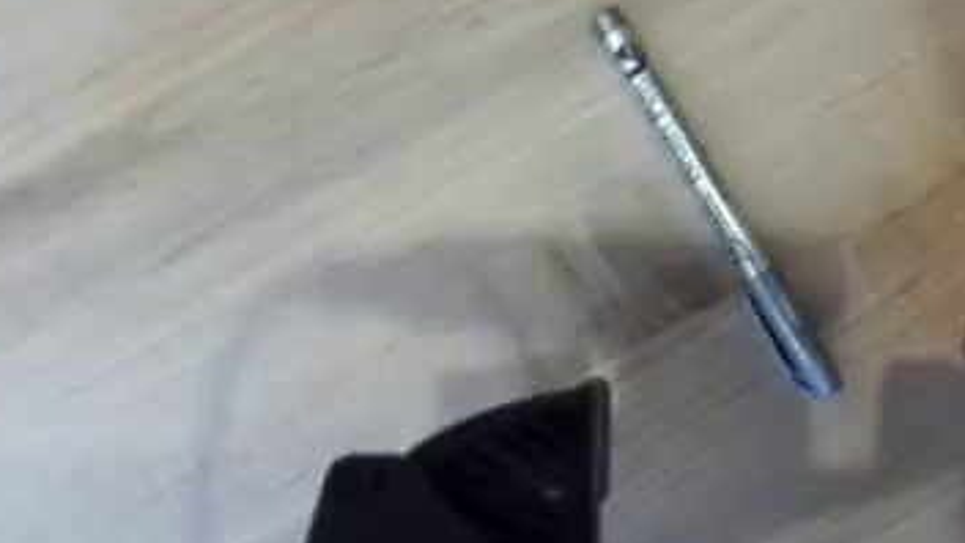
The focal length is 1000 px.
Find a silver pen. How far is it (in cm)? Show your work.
Position in the image: (799, 346)
Endpoints: (600, 11), (827, 396)
Apparent span = √((827 - 600)² + (396 - 11)²) = 447 px
Actual span ≈ 14.2 cm
Depth = focal length × actual span / apparent span = 1000 × 14.2 / 447 = 31.8 cm
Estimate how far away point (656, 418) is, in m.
0.32
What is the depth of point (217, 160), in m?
0.32
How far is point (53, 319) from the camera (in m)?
0.31
